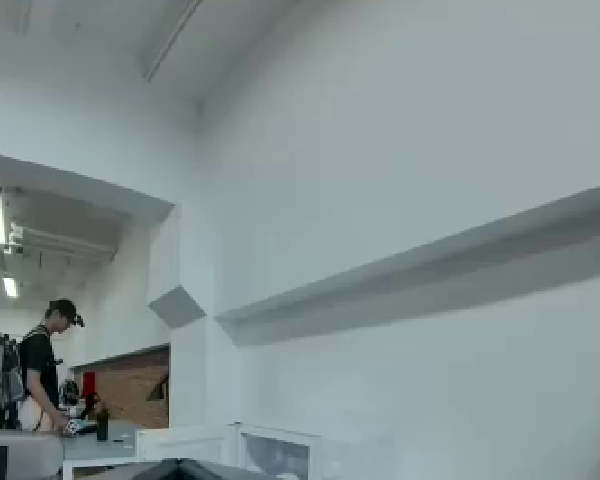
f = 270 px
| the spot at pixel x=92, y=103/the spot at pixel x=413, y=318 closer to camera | spot at pixel x=413, y=318 |
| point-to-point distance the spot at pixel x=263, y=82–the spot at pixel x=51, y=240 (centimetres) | 306 |
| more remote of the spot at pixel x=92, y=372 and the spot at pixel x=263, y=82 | spot at pixel x=92, y=372 |
